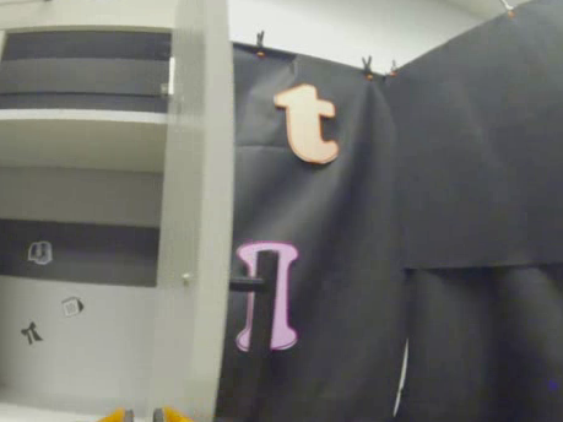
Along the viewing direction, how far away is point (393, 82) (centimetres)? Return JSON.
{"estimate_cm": 125.0}
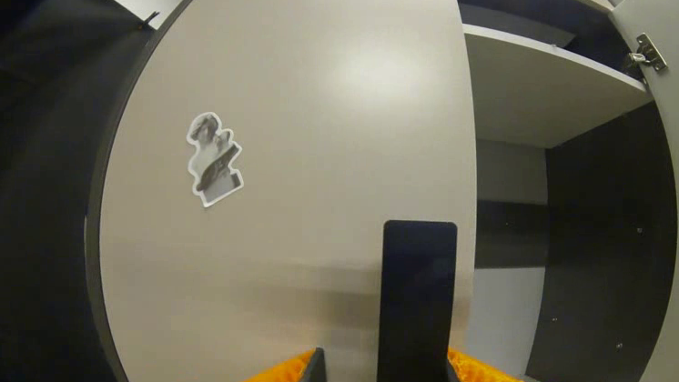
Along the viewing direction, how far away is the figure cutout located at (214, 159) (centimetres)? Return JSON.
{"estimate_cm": 15.1}
